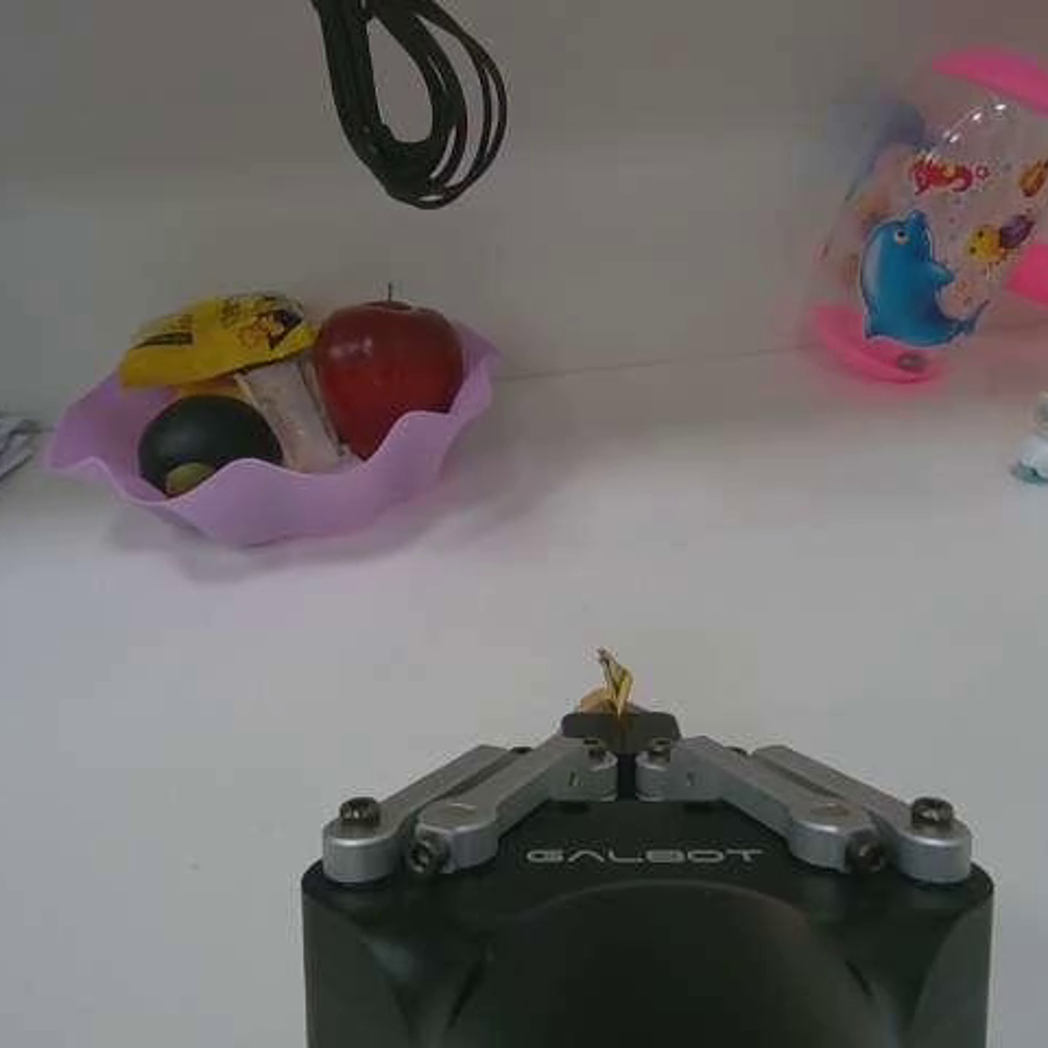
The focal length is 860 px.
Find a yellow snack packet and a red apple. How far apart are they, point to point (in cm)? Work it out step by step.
Yellow snack packet: pixel (221, 337), depth ≈ 42.7 cm
Red apple: pixel (387, 359), depth ≈ 41.6 cm
Offset across the image ≈ 8.7 cm
Depth offset = 42.7 − 41.6 = 1.1 cm
Distance = √(offset across the image² + depth offset²) = √(8.7² + 1.1²) = 8.8 cm
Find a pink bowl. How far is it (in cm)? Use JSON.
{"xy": [256, 503], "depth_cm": 36.9}
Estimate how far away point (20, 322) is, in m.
0.511
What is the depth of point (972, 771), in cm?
26.3
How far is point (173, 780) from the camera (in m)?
0.283
